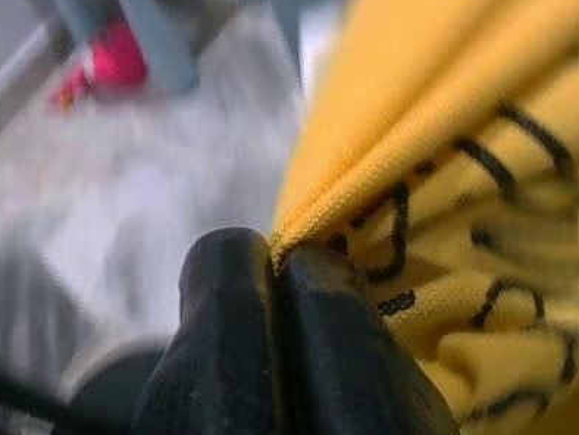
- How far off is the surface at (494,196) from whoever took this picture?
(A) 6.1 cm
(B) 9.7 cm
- (B)
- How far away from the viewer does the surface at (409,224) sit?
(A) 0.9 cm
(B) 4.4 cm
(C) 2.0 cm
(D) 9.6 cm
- (D)
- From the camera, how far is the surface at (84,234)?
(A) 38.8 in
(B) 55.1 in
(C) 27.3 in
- (A)
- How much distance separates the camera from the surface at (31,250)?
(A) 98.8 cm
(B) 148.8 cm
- (A)
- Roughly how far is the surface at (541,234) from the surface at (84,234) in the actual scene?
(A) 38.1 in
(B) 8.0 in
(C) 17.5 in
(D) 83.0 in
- (A)
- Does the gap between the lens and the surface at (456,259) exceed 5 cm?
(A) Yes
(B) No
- (A)
